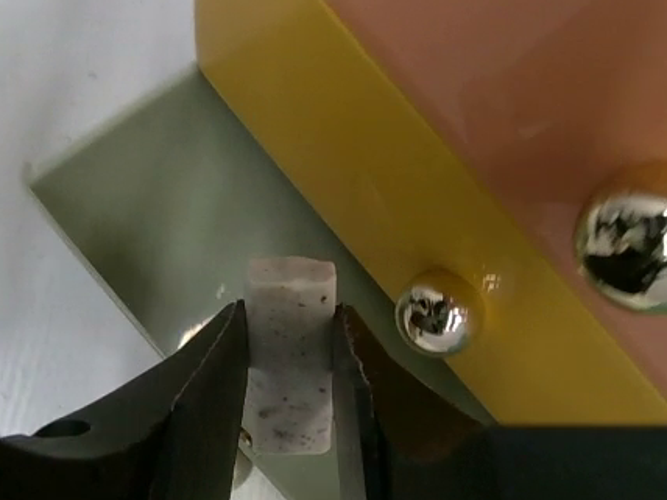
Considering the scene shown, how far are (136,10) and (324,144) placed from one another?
0.592 ft

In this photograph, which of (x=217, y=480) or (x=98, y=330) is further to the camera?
(x=98, y=330)

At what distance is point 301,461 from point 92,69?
20.4 centimetres

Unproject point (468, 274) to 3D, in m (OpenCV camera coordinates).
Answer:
(0.033, 0.006, 0.150)

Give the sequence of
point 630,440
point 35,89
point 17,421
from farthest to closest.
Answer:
point 35,89, point 17,421, point 630,440

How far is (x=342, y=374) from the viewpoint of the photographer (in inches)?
4.53

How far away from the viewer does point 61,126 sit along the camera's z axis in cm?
27.2

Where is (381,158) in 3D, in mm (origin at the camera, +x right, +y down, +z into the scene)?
(11, -22, 149)

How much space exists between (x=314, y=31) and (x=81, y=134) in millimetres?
174

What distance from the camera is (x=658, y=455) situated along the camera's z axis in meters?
0.033

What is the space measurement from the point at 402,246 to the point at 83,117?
0.182 m

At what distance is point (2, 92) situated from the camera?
10.56 inches

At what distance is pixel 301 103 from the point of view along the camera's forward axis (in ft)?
0.537

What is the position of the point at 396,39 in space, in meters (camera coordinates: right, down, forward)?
(0.012, -0.042, 0.122)

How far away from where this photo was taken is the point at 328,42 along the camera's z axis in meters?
0.138

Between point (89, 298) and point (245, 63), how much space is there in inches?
5.49

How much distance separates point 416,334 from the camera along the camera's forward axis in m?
0.155

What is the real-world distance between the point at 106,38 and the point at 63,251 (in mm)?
105

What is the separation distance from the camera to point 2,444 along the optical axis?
3.9cm

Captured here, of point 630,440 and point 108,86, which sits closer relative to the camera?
point 630,440

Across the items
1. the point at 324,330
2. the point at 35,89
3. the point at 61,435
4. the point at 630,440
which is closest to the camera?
the point at 630,440

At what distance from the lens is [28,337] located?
251 millimetres

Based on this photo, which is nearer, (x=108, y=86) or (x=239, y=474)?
(x=239, y=474)
